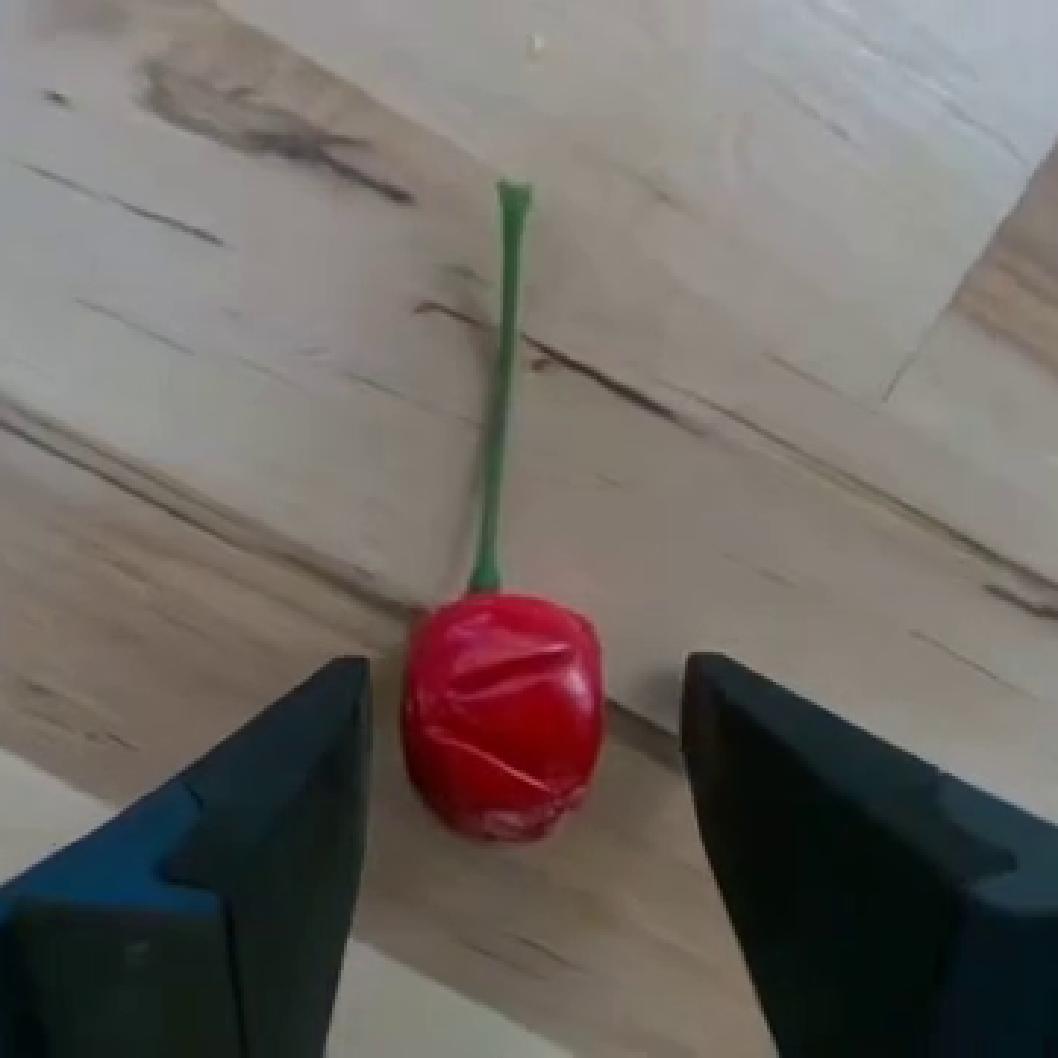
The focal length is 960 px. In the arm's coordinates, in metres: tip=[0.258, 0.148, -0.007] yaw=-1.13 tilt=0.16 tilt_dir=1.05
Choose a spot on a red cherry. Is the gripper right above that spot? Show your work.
Red cherry: at (501, 715)
Going straight down, the gripper lands at: (543, 694)
Gap right in the image ~ -0.004 m
Gap up in the image ~ 0.001 m
Image right, in the arm's axes = (cos(yaw), sin(yaw)) = (cos(-1.13), sin(-1.13)) = (0.427, -0.904)
Image up, in the arm's axes = (-sin(yaw), cos(yaw)) = (0.904, 0.427)
Move = gap right * image right + gap up * image up = -0.004 * (0.427, -0.904) + 0.001 * (0.904, 0.427) = (-0.001, 0.004) m
Goal = tip + move = (0.258, 0.148) + (-0.001, 0.004) = (0.257, 0.152) m
Distance to move = sqrt((-0.001)**2 + 0.004**2) = 0.004 m
Lined up (within 0.02 m)? 0.004 < 0.02, so yes
